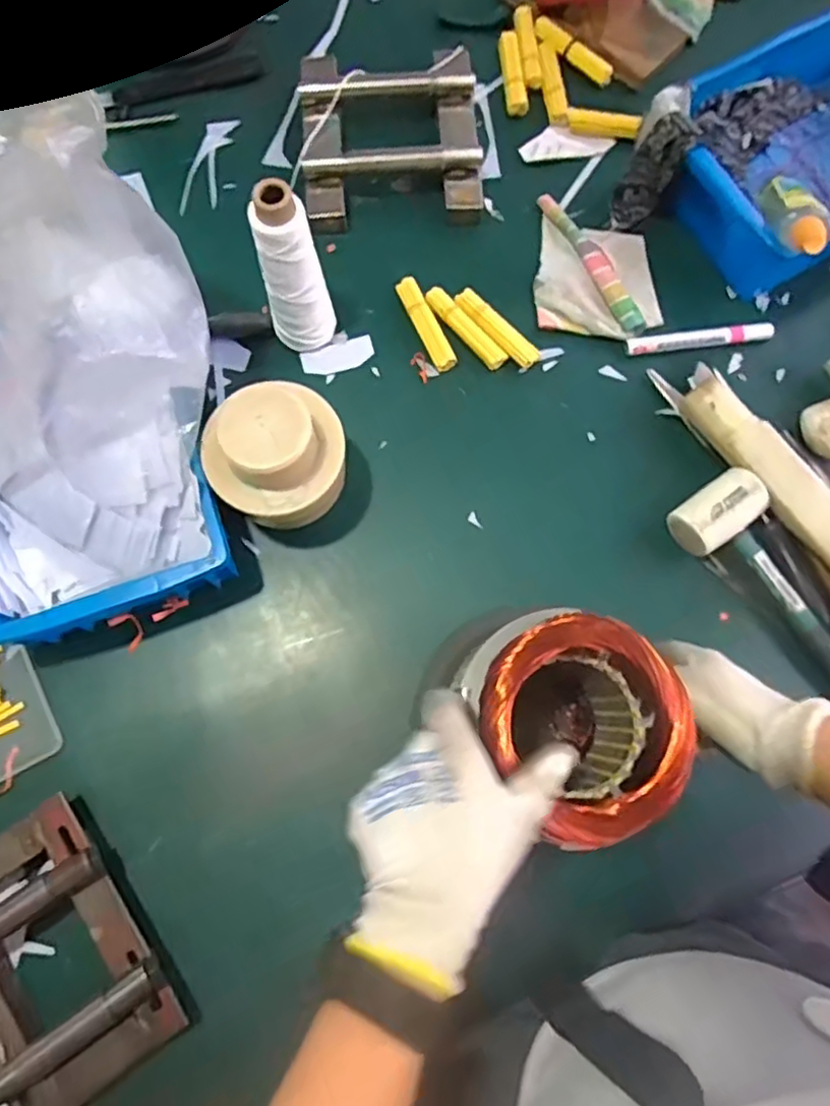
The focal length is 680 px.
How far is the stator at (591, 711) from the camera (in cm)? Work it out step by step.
Edges: (515, 617), (652, 824)
Real size across the line of sight ≈ 17.2 cm
Size in the image = √((652 − 515)² + (824 − 617)²) = 248 px
Depth = focal length × real size ÷ size in the image = 680 × 17.2 ÷ 248 = 47.2 cm
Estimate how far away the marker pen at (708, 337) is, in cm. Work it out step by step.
Edges: (625, 348), (774, 330)
Real size across the line of sight ≈ 14.3 cm
Size in the image = √((774 − 625)² + (348 − 330)²) = 150 px
Depth = focal length × real size ÷ size in the image = 680 × 14.3 ÷ 150 = 64.8 cm
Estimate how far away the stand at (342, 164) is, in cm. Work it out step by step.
Edges: (300, 157), (483, 157)
Real size across the line of sight ≈ 18.7 cm
Size in the image = 483 − 300 = 183 px
Depth = focal length × real size ÷ size in the image = 680 × 18.7 ÷ 183 = 69.5 cm
